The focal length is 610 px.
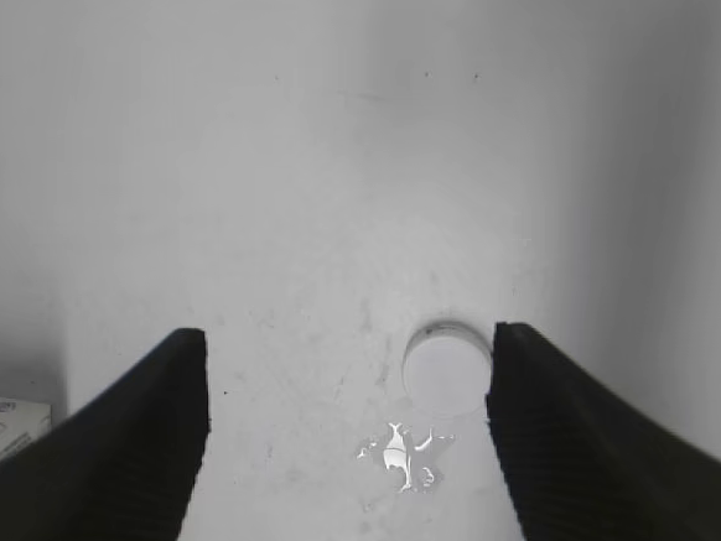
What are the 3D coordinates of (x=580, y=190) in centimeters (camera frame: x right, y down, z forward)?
(8.7, -3.2, 24.1)

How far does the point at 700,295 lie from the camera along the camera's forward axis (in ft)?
0.80

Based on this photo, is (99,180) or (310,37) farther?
(99,180)

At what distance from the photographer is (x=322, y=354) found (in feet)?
0.93

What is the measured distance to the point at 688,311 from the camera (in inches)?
9.67

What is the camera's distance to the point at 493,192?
0.25 meters

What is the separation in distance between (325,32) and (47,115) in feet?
0.45

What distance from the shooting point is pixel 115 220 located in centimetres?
28.6

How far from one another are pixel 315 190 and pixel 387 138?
39mm

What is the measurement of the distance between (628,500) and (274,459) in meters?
0.25

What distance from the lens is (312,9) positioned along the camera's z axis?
0.796 ft

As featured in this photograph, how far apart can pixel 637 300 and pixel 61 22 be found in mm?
273

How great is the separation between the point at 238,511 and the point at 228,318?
103 millimetres

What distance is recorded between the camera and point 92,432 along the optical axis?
8.2 centimetres

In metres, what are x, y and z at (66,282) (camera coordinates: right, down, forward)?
(-0.145, 0.006, 0.300)

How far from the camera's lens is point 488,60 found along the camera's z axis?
23.5 centimetres

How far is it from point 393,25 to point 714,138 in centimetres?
12.8

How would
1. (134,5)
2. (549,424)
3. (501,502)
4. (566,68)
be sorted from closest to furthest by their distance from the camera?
(549,424) < (566,68) < (134,5) < (501,502)

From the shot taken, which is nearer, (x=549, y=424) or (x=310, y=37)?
(x=549, y=424)

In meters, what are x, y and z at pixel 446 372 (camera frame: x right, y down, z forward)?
(0.037, 0.043, 0.263)

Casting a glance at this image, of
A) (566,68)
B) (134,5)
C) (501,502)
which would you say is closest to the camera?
(566,68)

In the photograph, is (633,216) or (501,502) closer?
(633,216)

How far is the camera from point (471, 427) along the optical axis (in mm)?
277
